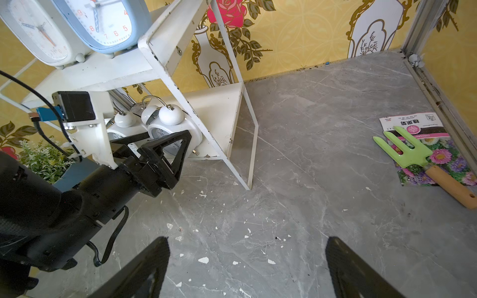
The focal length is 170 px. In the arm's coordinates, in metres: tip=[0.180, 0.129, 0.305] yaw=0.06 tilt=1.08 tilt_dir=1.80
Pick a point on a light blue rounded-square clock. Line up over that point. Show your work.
Light blue rounded-square clock: pixel (110, 24)
Spot straight below the gripper: (289, 263)
Error right in the image ≈ -0.158 m
Error up in the image ≈ 0.224 m
Image right, in the arm's axes = (cos(yaw), sin(yaw)) = (cos(0.06), sin(0.06)) = (0.998, 0.060)
Image up, in the arm's axes = (-sin(yaw), cos(yaw)) = (-0.060, 0.998)
Move = error right × image right + error up × image up = -0.158 × (0.998, 0.060) + 0.224 × (-0.060, 0.998) = (-0.171, 0.214) m
New position = tip + move = (0.180, 0.129) + (-0.171, 0.214) = (0.009, 0.343) m
Distance to move = √((-0.171)² + 0.214²) = 0.274 m
Lined up before the move (within 0.02 m)? 0.274 ≥ 0.02, so no
